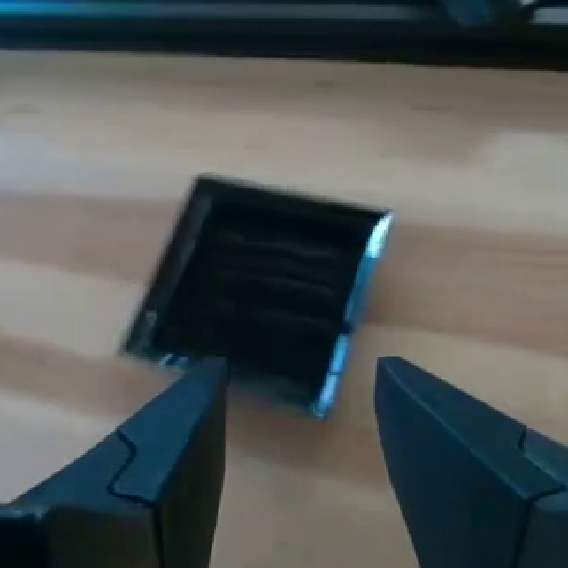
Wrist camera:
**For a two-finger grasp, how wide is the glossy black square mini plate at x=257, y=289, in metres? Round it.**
~0.06 m

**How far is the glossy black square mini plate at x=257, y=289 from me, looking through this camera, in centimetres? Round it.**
~18 cm

